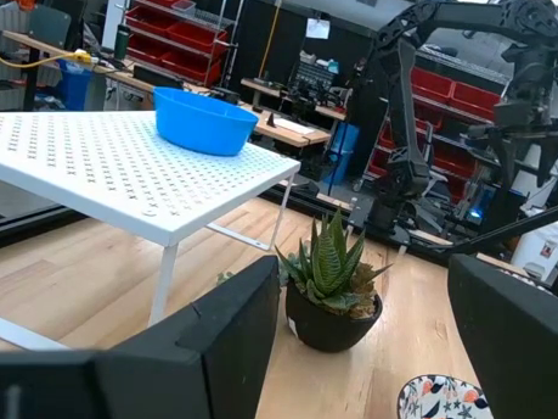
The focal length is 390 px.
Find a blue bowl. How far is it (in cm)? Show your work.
Pixel: (202, 123)
Edge pixels: (156, 112), (248, 136)
Size in the image = sqrt((248 - 156)**2 + (136 - 112)**2) = 95 px
Actual size ~ 10.0 cm
Depth = focal length * actual size / size in the image = 390 * 10.0 / 95 = 41.1 cm
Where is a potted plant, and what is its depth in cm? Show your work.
Pixel: (332, 299)
Edge pixels: (300, 244), (366, 333)
Size in the image = sqrt((366 - 300)**2 + (333 - 244)**2) = 111 px
Actual size ~ 10.8 cm
Depth = focal length * actual size / size in the image = 390 * 10.8 / 111 = 37.9 cm
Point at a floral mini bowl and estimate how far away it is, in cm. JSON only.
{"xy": [440, 398], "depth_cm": 32.5}
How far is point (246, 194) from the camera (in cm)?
35.3
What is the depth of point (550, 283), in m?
0.766
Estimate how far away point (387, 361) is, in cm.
42.0
